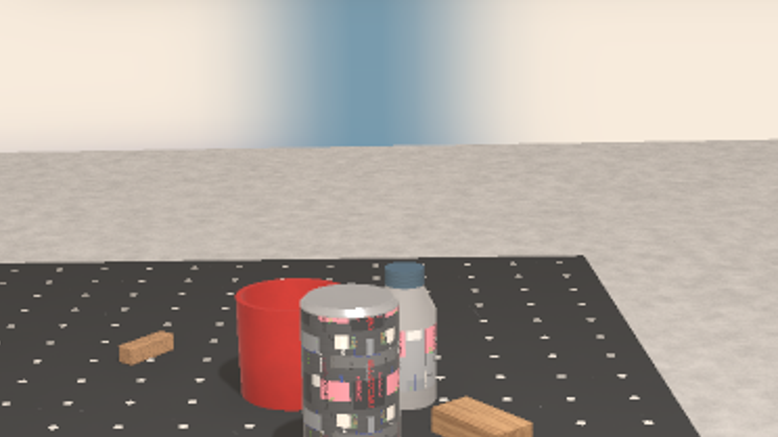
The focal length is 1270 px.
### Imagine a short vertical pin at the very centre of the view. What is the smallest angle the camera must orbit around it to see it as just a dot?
77°

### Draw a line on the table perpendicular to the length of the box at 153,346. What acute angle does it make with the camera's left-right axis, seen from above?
36°

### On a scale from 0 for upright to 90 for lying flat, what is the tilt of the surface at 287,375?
1°

